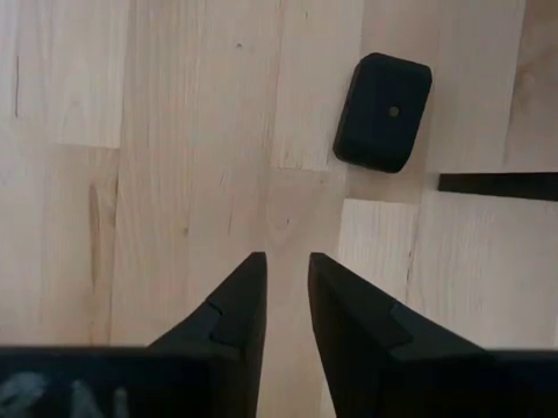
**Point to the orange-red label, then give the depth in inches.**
not visible

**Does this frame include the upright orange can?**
no

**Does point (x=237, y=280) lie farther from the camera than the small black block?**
no

